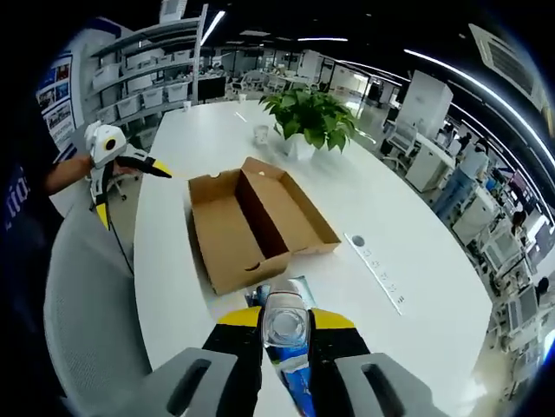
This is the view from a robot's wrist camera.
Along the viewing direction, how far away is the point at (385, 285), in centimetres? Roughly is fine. Approximately 42 centimetres.
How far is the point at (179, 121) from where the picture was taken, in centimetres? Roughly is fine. 93 centimetres from the camera.
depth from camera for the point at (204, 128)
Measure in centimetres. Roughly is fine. Depth: 86 centimetres.
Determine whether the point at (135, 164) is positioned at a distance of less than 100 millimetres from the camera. no
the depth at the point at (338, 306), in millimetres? About 368 millimetres from the camera.
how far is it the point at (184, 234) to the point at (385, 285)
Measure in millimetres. approx 543 millimetres
